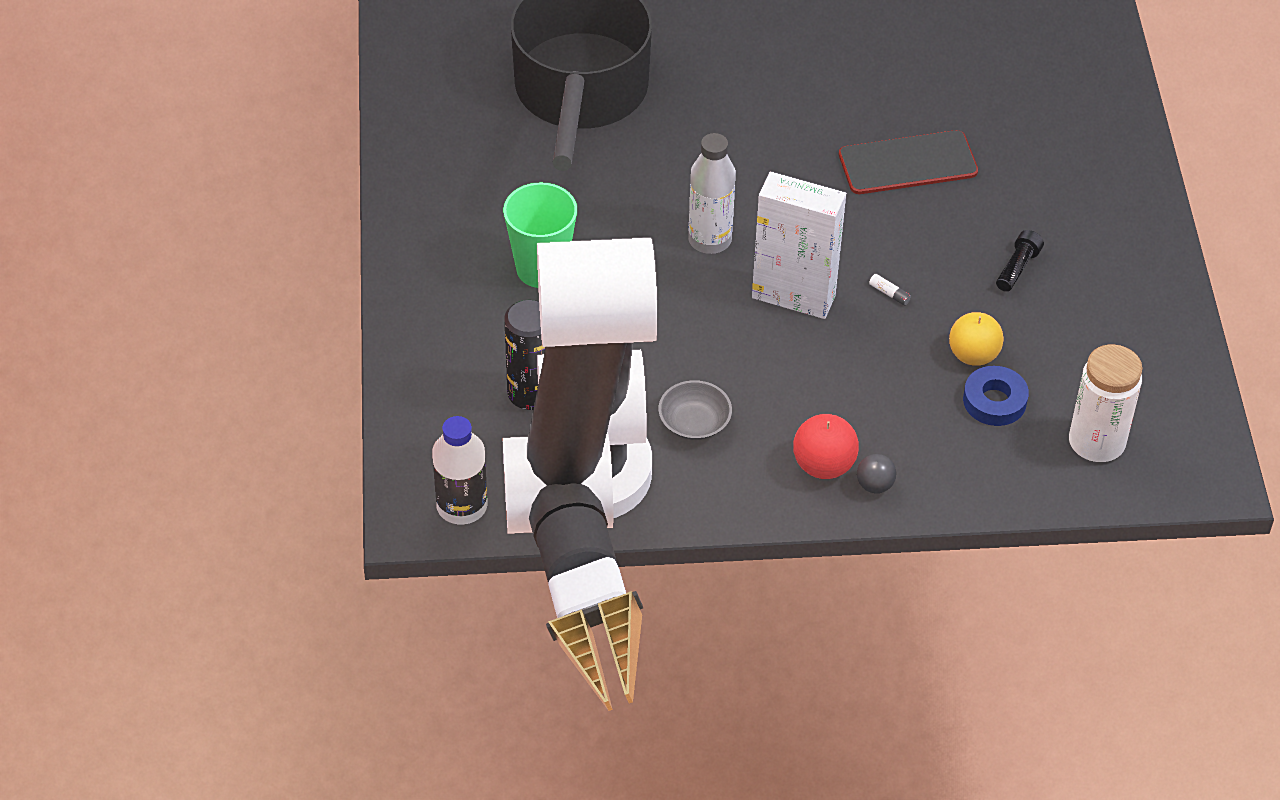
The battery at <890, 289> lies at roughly 3.1 m from the camera.
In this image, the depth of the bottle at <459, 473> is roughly 2.8 m.
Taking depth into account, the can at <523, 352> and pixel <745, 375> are 0.3 m apart.
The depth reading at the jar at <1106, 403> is 2.9 m.
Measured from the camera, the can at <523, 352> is 2.9 m away.
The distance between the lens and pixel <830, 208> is 3.0 m.
